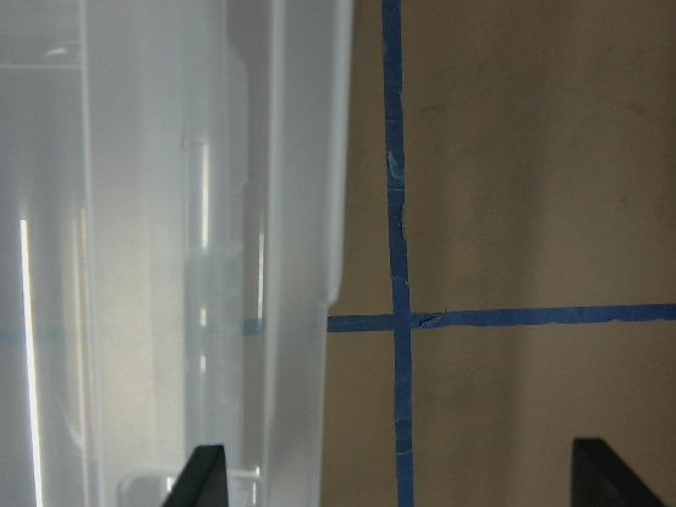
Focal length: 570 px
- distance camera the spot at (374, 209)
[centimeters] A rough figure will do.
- 32 cm or so.
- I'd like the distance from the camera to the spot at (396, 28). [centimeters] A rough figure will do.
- Somewhere near 30 cm.
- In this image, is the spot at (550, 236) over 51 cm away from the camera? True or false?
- False.
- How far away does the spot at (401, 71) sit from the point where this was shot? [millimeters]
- Depth: 306 mm.
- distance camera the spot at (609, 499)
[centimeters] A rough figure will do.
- About 12 cm from the camera.
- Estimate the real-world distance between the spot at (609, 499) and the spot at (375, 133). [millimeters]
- approx 228 mm
